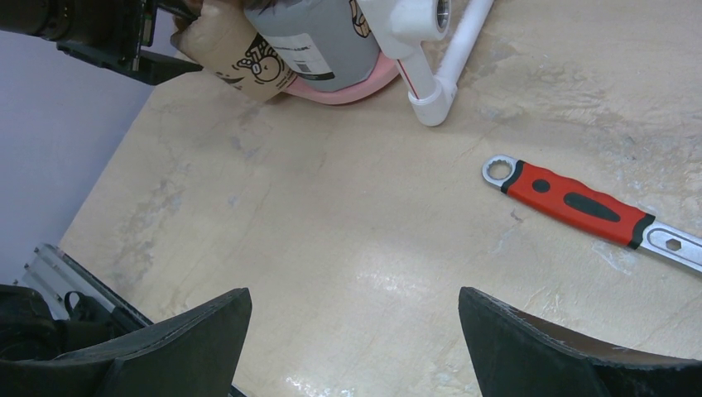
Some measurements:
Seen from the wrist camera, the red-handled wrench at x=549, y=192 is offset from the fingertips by 165 millimetres right.
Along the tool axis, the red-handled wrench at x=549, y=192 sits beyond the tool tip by 142 millimetres.
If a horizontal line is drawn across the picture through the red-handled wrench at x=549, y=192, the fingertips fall below it.
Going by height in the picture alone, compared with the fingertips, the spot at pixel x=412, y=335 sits lower.
